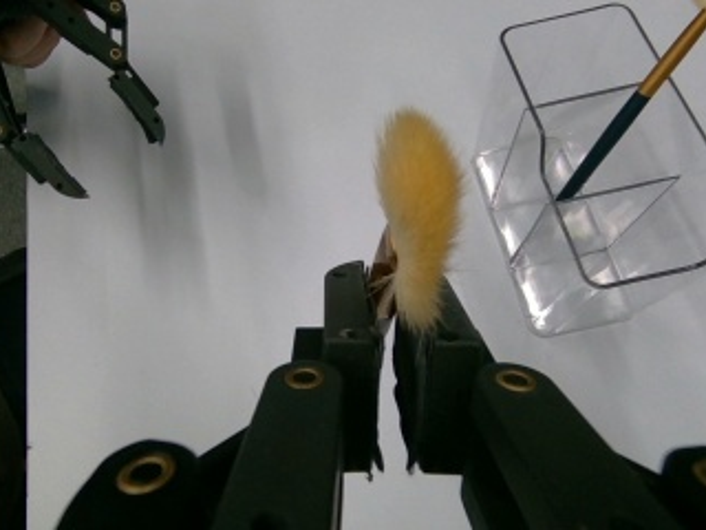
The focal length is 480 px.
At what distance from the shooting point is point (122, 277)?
31.2 centimetres

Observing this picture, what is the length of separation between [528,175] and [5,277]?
19.14 inches

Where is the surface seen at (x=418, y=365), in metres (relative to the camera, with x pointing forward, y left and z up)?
(0.082, -0.011, -0.017)

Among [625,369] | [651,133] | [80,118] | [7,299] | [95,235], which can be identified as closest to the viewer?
[651,133]

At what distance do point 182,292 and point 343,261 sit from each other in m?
0.11

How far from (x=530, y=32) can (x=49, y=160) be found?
24.4 centimetres

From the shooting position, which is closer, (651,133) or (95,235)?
(651,133)

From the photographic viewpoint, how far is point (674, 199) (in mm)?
223

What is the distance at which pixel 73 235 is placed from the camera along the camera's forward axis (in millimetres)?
325

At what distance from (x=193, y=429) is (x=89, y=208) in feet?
0.58

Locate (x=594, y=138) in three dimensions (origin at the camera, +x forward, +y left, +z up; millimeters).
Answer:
(257, -127, 67)

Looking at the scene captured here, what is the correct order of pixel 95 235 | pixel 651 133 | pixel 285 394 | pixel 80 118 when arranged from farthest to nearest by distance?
pixel 80 118 → pixel 95 235 → pixel 651 133 → pixel 285 394

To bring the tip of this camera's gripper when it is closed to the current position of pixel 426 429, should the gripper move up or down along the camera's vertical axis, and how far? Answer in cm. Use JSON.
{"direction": "down", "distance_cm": 2.0}

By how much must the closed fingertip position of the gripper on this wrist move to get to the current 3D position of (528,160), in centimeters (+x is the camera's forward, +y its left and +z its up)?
(11.5, -7.8, 5.6)

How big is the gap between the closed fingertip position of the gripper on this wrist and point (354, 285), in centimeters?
1.1

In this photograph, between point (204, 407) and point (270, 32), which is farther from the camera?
point (270, 32)

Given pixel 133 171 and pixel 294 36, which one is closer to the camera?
pixel 133 171

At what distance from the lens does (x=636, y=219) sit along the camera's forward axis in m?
0.25

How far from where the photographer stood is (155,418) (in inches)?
10.93

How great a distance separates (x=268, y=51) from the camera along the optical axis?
372 mm

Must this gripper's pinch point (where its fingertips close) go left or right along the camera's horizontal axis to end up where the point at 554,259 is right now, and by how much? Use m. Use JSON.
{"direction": "right", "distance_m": 0.088}

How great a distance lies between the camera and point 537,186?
0.23m

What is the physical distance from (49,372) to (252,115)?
22.0cm

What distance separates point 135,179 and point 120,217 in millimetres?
30

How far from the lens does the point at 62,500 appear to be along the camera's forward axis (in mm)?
265

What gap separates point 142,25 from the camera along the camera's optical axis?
0.39m

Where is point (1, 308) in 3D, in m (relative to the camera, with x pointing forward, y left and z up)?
(0.432, 0.329, -0.040)
